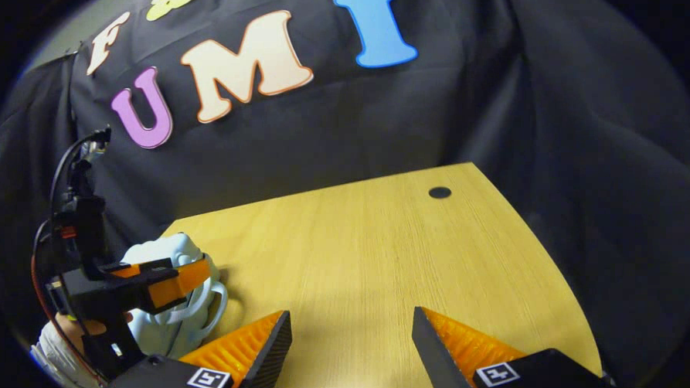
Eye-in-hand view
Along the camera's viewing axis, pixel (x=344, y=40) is 56.7 centimetres out.
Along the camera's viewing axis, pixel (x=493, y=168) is 72.2 centimetres out.
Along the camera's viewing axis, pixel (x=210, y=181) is 80.1 centimetres out.
